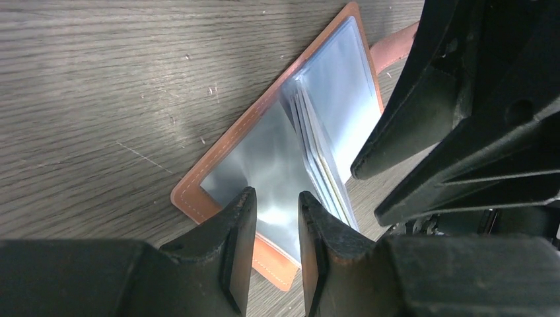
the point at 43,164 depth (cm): 8.9
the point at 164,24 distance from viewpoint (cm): 10.5
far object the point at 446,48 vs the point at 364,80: point at 364,80
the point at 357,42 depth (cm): 18.4
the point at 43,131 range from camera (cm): 8.7
